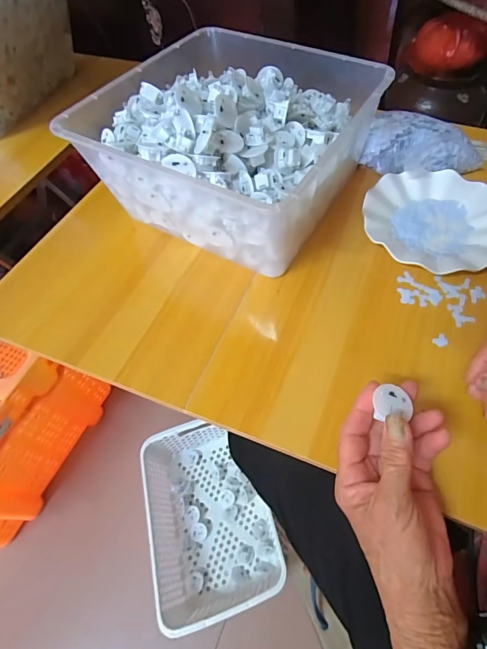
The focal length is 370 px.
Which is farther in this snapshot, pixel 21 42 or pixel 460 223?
pixel 21 42

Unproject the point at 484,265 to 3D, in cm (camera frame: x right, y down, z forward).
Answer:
(28.6, -7.1, 39.4)

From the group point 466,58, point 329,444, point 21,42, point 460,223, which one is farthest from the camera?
point 466,58

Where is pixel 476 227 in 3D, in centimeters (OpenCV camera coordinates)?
(31.0, -12.9, 43.8)

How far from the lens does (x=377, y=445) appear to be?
306mm

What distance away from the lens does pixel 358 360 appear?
1.257 feet

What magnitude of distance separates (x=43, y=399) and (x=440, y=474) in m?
0.68

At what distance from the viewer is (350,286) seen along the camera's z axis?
1.400 feet

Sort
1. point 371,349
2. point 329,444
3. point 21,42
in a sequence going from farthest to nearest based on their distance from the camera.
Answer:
point 21,42, point 371,349, point 329,444

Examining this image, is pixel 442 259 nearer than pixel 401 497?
No

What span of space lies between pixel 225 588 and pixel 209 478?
0.619 ft

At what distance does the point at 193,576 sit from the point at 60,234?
64.2 cm

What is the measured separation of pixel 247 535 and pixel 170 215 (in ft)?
2.08

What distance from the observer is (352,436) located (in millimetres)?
296

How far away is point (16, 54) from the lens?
62.2cm

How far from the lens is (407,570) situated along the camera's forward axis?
9.62 inches

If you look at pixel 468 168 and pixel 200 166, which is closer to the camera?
pixel 200 166

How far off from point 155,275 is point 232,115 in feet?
0.72

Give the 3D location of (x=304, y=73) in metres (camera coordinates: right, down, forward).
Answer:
(0.089, -0.354, 0.478)

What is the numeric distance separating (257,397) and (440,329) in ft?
0.70

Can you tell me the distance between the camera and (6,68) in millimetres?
620

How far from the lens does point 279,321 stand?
1.376 feet

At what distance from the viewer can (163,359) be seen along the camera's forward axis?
0.43 meters
